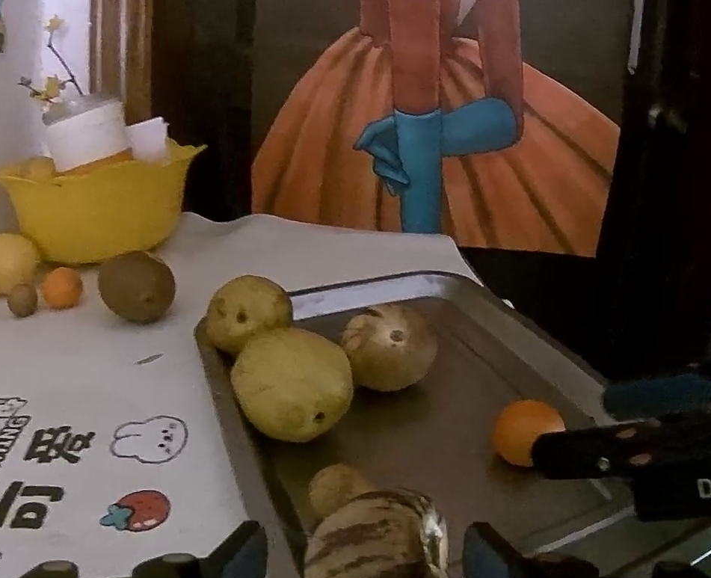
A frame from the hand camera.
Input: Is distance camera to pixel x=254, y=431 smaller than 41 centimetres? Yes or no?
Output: Yes.
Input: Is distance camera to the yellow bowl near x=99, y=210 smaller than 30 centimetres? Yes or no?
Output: No.
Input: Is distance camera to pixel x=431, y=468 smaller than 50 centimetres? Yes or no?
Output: Yes.
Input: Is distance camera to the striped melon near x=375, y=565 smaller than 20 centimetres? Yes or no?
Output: Yes.
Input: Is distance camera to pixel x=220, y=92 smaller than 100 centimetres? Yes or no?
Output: Yes.
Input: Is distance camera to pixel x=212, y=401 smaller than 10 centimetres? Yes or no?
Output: No.
